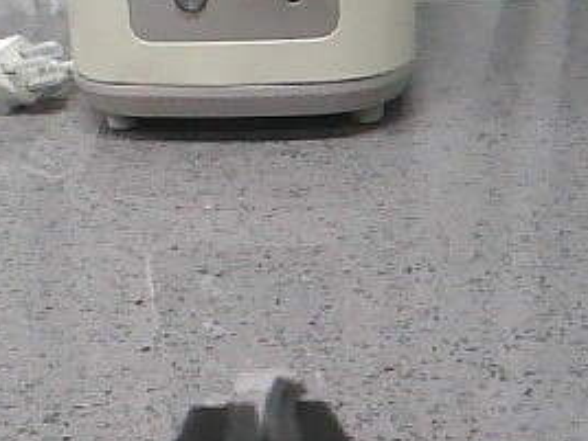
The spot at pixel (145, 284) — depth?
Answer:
336 mm.
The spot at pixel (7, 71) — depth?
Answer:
483 mm.
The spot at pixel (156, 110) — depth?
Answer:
443 mm.
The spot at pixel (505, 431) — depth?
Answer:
257 mm.
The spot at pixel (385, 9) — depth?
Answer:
431 mm.
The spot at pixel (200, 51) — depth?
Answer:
428 mm.
